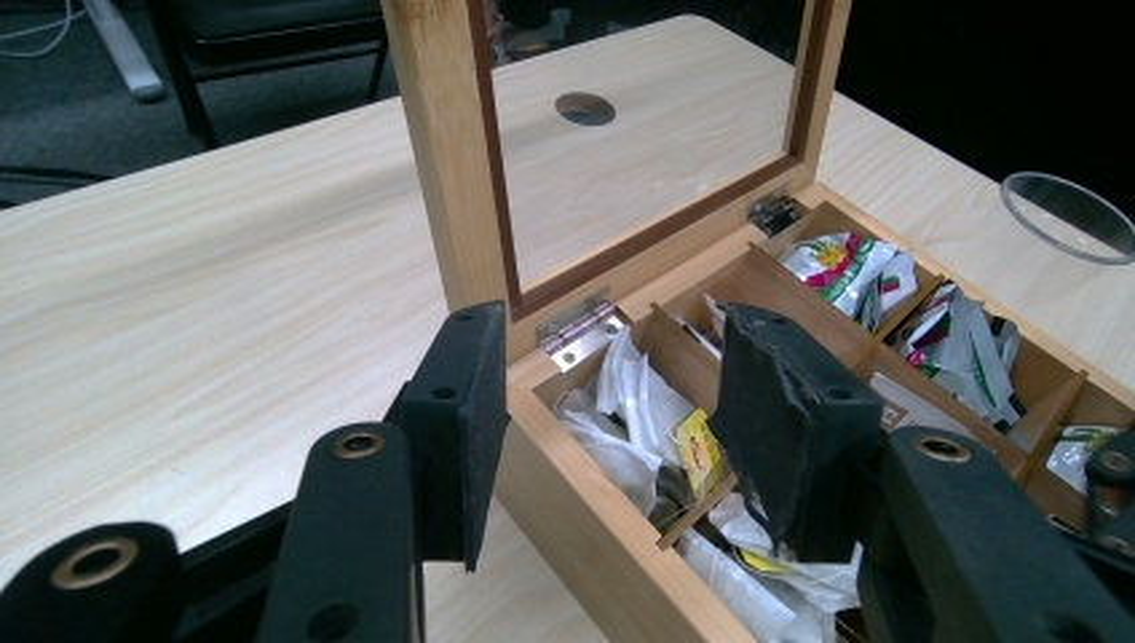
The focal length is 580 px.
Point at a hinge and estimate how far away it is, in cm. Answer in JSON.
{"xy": [584, 328], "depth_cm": 23.0}
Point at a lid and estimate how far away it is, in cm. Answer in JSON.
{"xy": [603, 148], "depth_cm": 21.5}
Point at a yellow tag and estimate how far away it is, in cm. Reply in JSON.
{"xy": [702, 459], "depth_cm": 21.9}
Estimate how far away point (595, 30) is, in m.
0.190
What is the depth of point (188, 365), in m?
0.275
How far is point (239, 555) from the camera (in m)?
0.063
